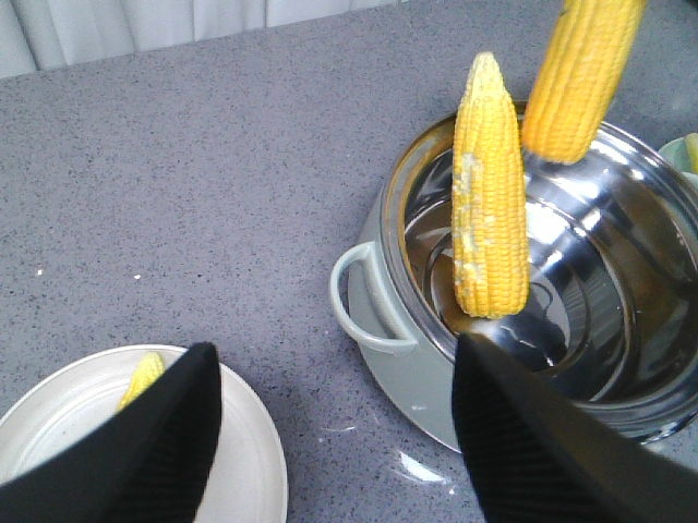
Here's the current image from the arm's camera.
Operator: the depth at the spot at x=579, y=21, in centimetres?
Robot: 34.3 cm.
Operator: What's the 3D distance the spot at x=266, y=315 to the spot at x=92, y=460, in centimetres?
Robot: 36.7 cm.
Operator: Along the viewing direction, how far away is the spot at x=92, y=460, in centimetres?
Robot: 7.3 cm.
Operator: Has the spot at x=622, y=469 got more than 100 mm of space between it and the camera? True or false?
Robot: False.
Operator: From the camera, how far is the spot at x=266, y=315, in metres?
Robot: 0.438 m.
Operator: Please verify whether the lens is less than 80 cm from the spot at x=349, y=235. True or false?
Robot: True.
